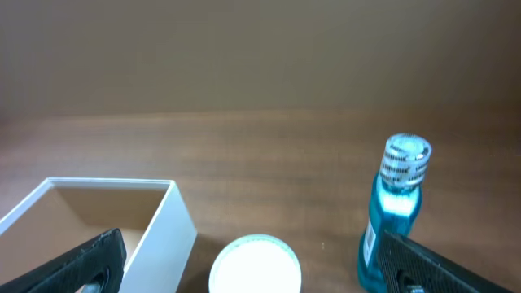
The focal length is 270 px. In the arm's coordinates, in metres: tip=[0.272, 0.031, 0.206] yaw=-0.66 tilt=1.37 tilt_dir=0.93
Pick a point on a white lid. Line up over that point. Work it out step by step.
White lid: at (256, 268)
Where the gripper would land: below the picture
Offset right in the picture ≈ -0.018 m
Offset up in the picture ≈ 0.067 m
Picture right, in the arm's axes = (cos(yaw), sin(yaw)) = (cos(-0.66), sin(-0.66)) = (0.790, -0.613)
Picture up, in the arm's axes = (-sin(yaw), cos(yaw)) = (0.613, 0.790)
Move = offset right × picture right + offset up × picture up = -0.018 × (0.790, -0.613) + 0.067 × (0.613, 0.790) = (0.027, 0.064) m
Target = tip + move = (0.272, 0.031) + (0.027, 0.064) = (0.299, 0.095) m
Distance to move = √(0.027² + 0.064²) = 0.069 m
Already lined up (within 0.02 m)? 0.069 ≥ 0.02, so no
